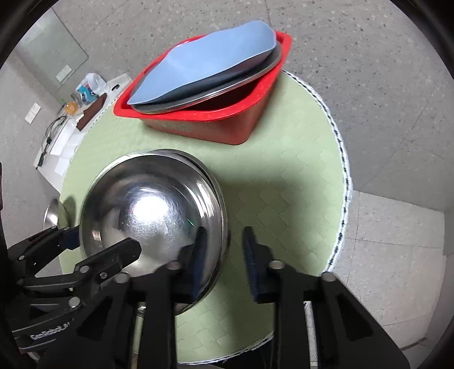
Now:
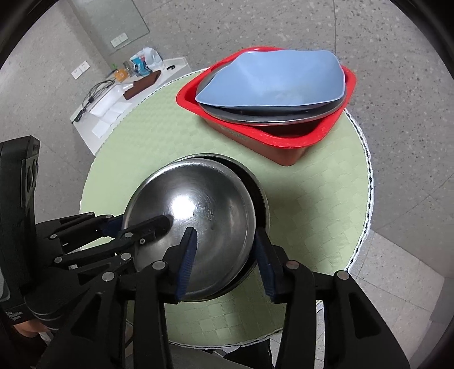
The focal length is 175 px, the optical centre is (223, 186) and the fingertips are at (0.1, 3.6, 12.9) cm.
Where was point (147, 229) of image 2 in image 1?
[109, 259]
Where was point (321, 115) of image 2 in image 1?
[255, 75]
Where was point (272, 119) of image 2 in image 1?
[203, 94]
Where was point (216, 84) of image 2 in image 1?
[148, 84]
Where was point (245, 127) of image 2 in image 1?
[178, 112]
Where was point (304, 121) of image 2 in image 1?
[237, 86]
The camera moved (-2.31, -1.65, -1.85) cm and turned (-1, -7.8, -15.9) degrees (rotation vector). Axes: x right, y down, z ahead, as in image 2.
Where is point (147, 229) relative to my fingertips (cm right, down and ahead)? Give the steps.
Same point in image 1: (109, 259)
Lens distortion: too large to triangulate
Depth by eye ≈ 13.7 cm
Right of the camera ≈ -6.5 cm
Down from the camera ≈ 3.6 cm
Offset = (right, down, depth) − fingertips = (-6.5, 3.6, 13.7) − (0.1, 3.6, 12.9) = (-6.6, 0.0, 0.8) cm
Would closing now pinch that exact spot? no
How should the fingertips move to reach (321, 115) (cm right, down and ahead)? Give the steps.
Same point in image 1: (255, 75)
Lens distortion: too large to triangulate
Depth by eye ≈ 13.8 cm
Right of the camera ≈ 9.4 cm
Down from the camera ≈ -6.9 cm
Offset = (right, down, depth) − fingertips = (9.4, -6.9, 13.8) − (0.1, 3.6, 12.9) = (9.3, -10.5, 0.9) cm
Would closing now pinch that exact spot? no
